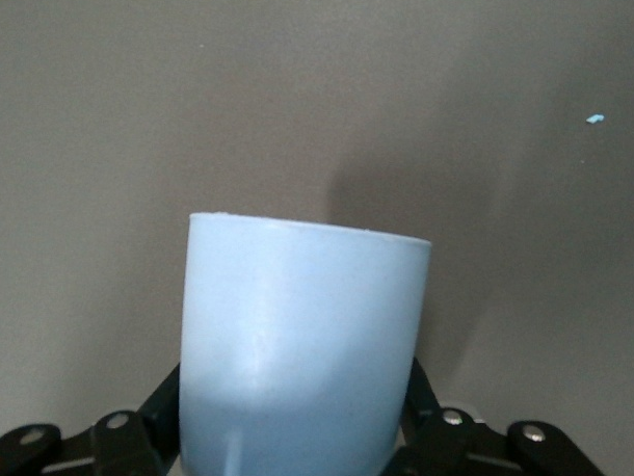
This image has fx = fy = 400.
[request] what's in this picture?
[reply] A wrist camera view of a light blue cup between black gripper fingers, in front of a plain grey surface.
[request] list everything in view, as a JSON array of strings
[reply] ["light blue cup", "black gripper fingers", "grey surface", "small light blue fleck"]
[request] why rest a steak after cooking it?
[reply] Resting lets the juices settle back into the meat, so less runs out when you cut it.
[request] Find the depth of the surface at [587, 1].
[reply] ~18.7 cm.
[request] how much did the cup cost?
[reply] Can't tell its price from a photo.
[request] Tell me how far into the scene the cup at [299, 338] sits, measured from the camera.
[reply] ~10.3 cm.
